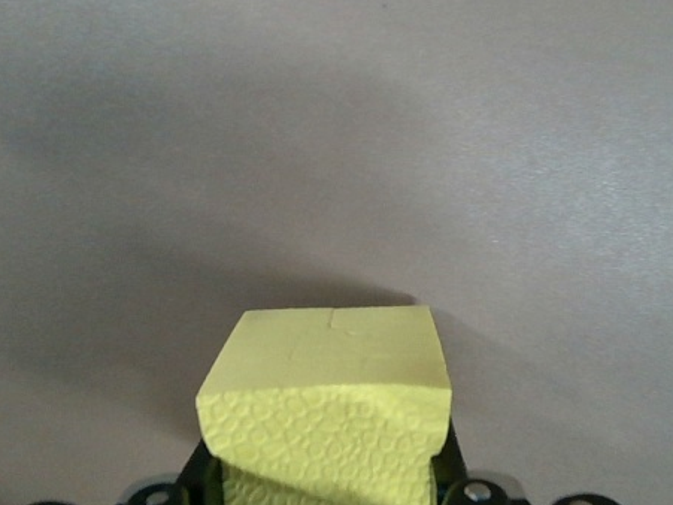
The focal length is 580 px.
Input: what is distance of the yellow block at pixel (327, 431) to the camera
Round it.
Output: I'd estimate 13 cm.
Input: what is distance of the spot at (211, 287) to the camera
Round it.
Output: I'd estimate 20 cm.
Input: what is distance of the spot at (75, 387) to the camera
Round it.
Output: I'd estimate 21 cm.
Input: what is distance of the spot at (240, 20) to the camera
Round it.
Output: I'd estimate 18 cm.
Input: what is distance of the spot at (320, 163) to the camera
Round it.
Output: I'd estimate 19 cm.
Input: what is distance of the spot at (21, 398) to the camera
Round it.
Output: I'd estimate 21 cm.
